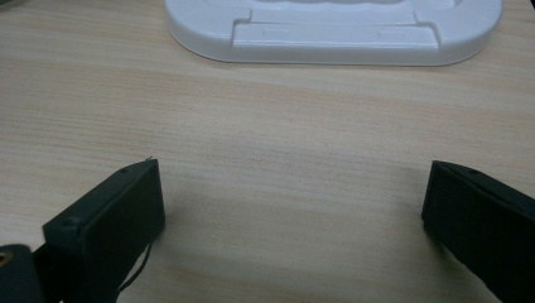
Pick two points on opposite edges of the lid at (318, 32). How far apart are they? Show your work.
Actual size ≈ 14.8 cm
Endpoints: (172, 32), (490, 32)
Size in the image = 490 - 172 = 318 px
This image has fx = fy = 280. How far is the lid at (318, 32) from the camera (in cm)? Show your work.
Distance from the camera = focal length × actual size / size in the image = 280 × 14.8 / 318 = 13.0 cm
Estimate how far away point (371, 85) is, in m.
0.126
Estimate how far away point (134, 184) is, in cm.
6.5
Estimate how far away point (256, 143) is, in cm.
11.2
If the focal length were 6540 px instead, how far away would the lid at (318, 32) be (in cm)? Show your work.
Distance from the camera = focal length × actual size / size in the image = 6540 × 14.8 / 318 = 304.4 cm
